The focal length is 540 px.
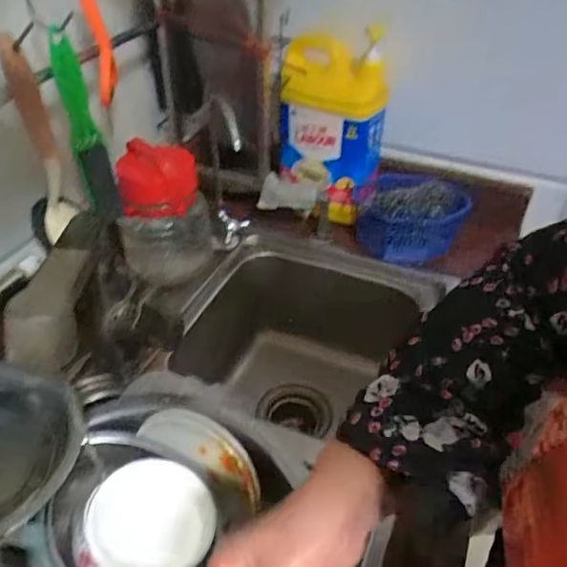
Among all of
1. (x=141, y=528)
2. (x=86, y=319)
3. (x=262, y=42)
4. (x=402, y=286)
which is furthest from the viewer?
(x=402, y=286)

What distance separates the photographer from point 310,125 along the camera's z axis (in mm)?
783

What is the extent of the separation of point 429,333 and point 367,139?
0.513m

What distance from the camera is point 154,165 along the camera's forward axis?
64.0 cm

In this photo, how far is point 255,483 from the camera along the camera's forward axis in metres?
0.523

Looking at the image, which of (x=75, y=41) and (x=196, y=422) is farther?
(x=75, y=41)

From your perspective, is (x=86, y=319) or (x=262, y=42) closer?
(x=86, y=319)

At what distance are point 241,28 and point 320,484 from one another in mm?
568

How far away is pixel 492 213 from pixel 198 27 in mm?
507

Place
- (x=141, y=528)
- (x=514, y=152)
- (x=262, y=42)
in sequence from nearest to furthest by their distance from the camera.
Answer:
1. (x=141, y=528)
2. (x=262, y=42)
3. (x=514, y=152)

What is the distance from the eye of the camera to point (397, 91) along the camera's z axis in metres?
0.778

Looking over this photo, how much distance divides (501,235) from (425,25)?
33.0cm

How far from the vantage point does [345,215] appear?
838 mm

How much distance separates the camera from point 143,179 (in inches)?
25.21

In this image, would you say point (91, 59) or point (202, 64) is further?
point (202, 64)

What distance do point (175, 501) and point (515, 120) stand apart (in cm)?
90.3

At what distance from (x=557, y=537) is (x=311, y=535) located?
13.0 centimetres

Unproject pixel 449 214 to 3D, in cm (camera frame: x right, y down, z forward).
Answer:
(22.9, -9.6, 74.0)

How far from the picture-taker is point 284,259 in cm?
83.2

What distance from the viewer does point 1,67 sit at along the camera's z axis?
0.486 metres

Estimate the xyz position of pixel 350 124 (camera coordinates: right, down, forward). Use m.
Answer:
(0.094, -0.222, 0.748)

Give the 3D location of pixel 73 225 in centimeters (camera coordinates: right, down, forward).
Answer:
(-20.6, -5.7, 52.6)

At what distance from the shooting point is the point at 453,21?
27.48 inches
